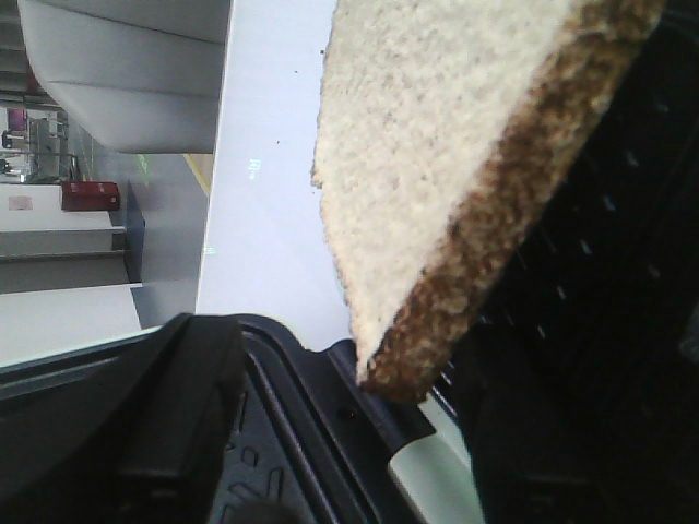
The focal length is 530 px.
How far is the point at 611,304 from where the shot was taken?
0.421ft

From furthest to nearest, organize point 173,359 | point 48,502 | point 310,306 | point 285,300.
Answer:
1. point 285,300
2. point 310,306
3. point 173,359
4. point 48,502

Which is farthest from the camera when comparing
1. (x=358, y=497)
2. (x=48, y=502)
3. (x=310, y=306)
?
(x=310, y=306)

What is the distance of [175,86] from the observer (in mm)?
1197

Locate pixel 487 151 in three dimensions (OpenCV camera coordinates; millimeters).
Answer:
(20, -13, 79)

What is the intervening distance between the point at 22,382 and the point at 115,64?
1.106 meters

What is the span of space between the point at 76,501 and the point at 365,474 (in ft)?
0.365

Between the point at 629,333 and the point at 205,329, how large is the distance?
0.312ft

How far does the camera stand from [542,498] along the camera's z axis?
0.074 m

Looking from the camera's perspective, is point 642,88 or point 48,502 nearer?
point 48,502

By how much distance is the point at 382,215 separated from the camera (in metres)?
0.115

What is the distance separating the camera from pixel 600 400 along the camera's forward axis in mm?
132

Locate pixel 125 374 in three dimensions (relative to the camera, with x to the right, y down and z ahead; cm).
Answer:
(-3.6, 2.2, 8.6)

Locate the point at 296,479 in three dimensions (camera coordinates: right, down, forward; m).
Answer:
(-0.017, 0.076, 0.169)

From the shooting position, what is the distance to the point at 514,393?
91 mm

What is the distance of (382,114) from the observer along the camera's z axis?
13.0cm

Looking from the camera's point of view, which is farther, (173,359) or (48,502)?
(173,359)

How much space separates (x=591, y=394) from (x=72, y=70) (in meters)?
1.227

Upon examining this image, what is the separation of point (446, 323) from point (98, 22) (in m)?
1.229

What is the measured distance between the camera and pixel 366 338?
0.105m

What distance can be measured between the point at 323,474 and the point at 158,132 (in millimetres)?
1114

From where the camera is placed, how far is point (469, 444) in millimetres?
102

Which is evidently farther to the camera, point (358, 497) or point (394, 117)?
point (358, 497)
